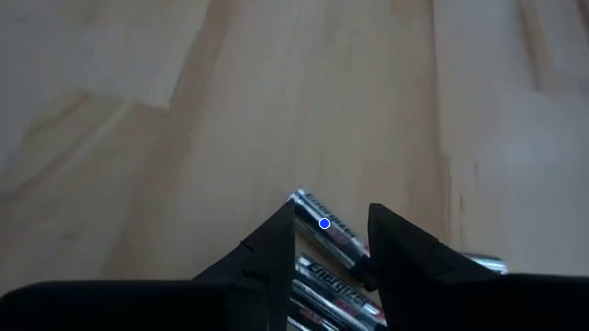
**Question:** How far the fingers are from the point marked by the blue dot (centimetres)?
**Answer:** 1.3

